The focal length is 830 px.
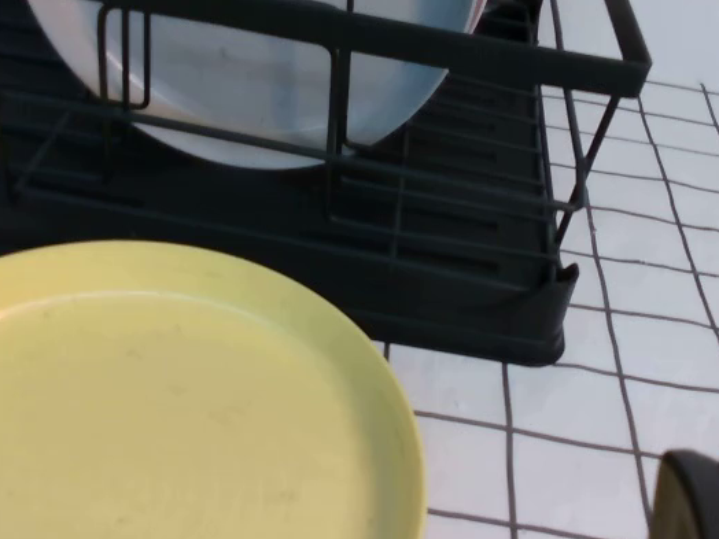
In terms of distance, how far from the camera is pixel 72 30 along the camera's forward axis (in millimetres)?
338

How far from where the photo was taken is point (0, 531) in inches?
8.99

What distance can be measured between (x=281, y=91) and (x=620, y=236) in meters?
0.167

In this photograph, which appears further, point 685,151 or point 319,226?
point 685,151

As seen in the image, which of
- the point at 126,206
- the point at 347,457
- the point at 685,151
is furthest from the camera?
the point at 685,151

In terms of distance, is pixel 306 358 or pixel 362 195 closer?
pixel 306 358

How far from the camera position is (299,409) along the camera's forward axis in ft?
0.886

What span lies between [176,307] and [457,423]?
10.5cm

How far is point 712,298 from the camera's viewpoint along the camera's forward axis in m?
0.358

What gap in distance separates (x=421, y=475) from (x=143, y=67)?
0.717 feet

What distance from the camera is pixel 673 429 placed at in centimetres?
29.9

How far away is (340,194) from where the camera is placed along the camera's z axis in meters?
0.357

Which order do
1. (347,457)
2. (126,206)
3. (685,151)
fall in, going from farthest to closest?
(685,151)
(126,206)
(347,457)

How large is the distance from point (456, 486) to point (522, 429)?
0.036m

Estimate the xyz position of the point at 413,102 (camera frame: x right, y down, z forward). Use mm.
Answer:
(23, -72, 354)

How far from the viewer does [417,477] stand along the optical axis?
243mm

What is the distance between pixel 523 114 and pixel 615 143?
5.4 cm

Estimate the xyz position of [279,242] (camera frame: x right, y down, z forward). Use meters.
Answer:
(-0.029, -0.010, 0.299)

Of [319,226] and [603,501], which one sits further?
[319,226]

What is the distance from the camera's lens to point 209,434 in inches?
10.22

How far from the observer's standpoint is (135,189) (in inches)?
13.26

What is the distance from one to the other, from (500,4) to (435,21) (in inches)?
6.28

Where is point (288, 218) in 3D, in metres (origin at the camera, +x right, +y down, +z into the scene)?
(-0.029, -0.021, 0.339)
